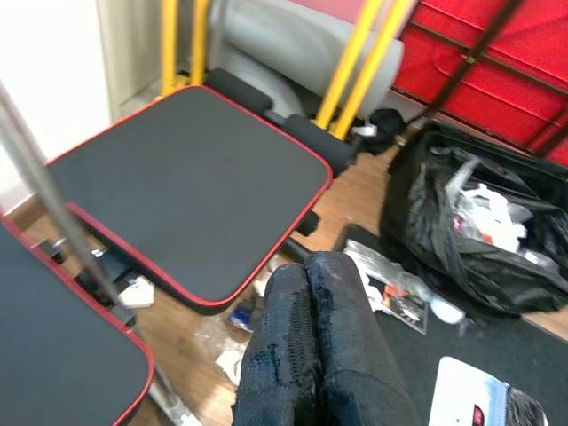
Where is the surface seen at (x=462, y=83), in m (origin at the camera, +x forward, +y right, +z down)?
(1.154, 0.559, -0.406)

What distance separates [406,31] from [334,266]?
1236 millimetres

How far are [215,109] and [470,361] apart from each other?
2.794ft

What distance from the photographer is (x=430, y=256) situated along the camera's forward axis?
2.767ft

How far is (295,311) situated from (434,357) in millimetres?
934

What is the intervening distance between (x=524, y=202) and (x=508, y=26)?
50.9 cm

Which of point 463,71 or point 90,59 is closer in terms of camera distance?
point 90,59

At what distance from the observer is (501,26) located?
101.2 cm

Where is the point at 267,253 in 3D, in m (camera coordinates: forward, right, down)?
(0.425, -0.026, 0.052)

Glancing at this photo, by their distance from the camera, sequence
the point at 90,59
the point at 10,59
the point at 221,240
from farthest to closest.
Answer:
the point at 90,59 → the point at 10,59 → the point at 221,240

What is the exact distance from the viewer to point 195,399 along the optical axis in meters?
0.681

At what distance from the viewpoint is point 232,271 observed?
40.0 centimetres

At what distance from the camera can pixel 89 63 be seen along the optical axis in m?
0.798

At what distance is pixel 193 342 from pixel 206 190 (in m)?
0.428

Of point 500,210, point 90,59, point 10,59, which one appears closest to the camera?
point 10,59

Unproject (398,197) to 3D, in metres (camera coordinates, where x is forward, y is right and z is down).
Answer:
(0.984, 0.298, -0.033)

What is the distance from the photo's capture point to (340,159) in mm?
536

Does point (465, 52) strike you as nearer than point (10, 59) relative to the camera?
No

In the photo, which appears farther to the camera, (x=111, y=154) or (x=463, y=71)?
(x=463, y=71)

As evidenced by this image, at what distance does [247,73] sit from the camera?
102.6 cm

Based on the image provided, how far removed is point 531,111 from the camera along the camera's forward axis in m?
1.142

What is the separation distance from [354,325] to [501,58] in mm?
1280

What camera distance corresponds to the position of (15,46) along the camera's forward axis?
0.626m
